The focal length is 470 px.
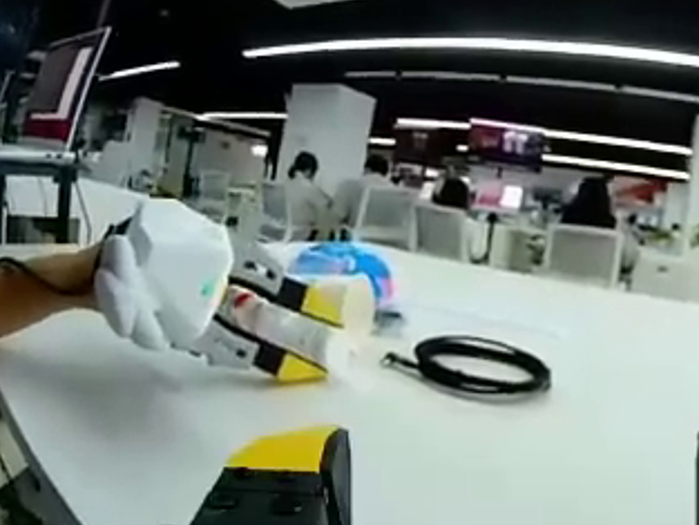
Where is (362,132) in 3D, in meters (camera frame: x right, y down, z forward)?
(0.124, -1.569, 5.701)

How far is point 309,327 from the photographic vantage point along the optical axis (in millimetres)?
377

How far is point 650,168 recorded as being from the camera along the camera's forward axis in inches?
178.96

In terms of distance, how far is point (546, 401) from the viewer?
0.371 meters

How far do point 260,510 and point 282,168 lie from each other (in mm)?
5822

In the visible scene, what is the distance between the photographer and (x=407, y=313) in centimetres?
64.2

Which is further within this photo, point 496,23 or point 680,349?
point 496,23

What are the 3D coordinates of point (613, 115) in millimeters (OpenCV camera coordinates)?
(3022, -1753, 4742)

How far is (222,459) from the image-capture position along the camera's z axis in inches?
9.92

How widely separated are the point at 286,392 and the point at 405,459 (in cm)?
11.5

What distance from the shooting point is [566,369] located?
45.1 centimetres

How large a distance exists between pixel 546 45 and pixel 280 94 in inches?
131.61

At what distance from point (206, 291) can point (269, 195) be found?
4186 mm

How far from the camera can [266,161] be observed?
596.5 centimetres

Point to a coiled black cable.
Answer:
[470, 367]

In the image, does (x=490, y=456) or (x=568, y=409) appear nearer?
(x=490, y=456)

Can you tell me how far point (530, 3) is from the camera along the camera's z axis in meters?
3.681
